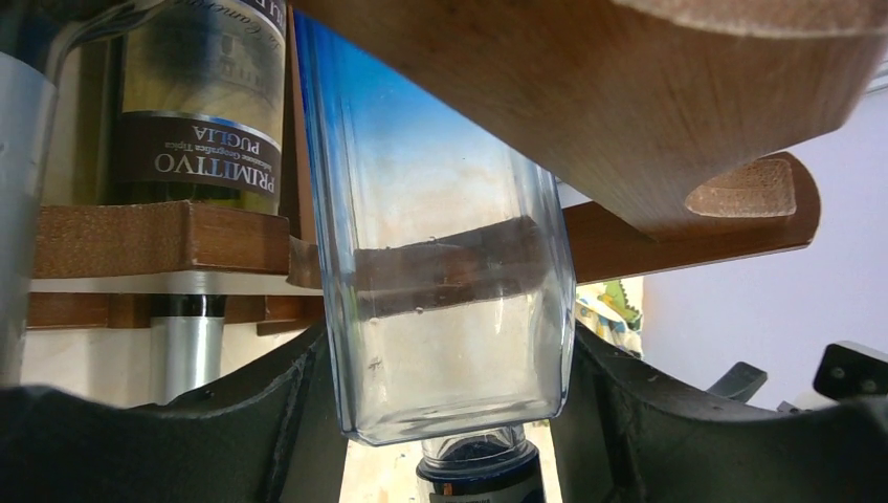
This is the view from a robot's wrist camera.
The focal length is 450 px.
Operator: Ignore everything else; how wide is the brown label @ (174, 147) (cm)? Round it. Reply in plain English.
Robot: It measures about 3 centimeters.
